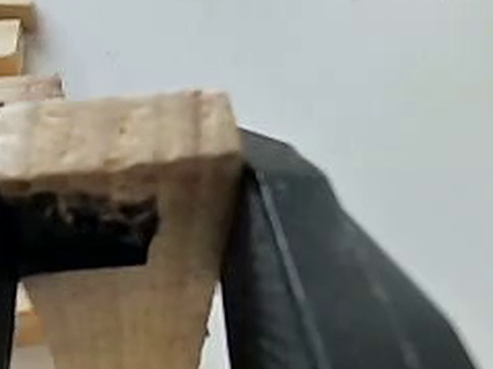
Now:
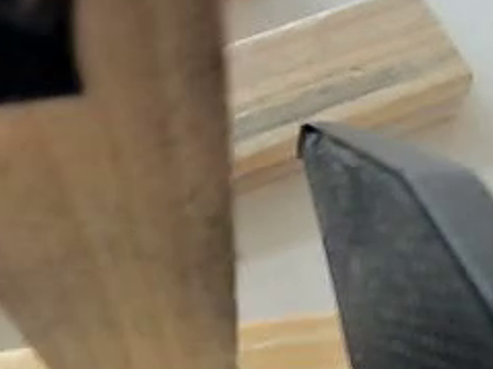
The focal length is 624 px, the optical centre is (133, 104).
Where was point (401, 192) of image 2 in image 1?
on the gripper
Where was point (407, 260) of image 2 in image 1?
on the gripper
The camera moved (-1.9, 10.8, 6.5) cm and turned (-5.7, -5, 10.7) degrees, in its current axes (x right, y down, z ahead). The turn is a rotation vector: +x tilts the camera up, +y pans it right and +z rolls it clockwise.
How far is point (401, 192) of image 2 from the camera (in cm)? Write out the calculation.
Match in image 1: it moves with the camera, so can't triangulate
Depth ≈ 6.9 cm
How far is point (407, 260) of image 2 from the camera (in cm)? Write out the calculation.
Match in image 1: it moves with the camera, so can't triangulate
Depth ≈ 6.8 cm
